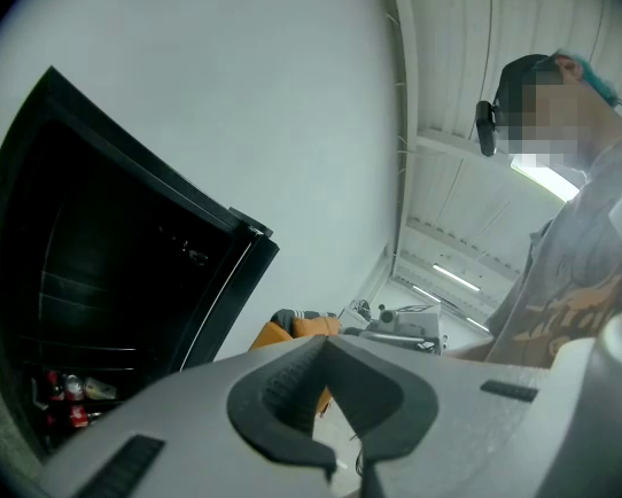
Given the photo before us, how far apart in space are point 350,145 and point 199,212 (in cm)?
114.7

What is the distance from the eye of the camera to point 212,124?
0.467 m

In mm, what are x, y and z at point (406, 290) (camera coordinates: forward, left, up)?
(5054, -3121, -1372)

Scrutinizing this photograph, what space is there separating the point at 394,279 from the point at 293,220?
17.391ft

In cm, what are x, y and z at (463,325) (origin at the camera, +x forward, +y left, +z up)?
(422.2, -503.4, -255.3)

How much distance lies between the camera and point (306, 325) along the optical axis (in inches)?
53.77

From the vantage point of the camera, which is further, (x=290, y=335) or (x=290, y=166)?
(x=290, y=335)

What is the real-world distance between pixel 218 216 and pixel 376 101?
4.714 feet

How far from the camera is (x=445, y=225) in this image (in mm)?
2418

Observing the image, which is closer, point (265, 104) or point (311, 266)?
point (265, 104)

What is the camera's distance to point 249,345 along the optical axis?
1.222 m

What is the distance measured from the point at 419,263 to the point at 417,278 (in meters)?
1.102

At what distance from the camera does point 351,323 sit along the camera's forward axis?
2.879 meters

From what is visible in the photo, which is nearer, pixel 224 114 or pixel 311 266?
pixel 224 114

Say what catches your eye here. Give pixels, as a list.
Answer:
- dark fridge (96, 294)

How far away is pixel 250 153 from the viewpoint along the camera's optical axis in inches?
24.67

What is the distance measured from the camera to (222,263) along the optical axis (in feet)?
0.990

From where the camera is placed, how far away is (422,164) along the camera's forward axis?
1776 mm
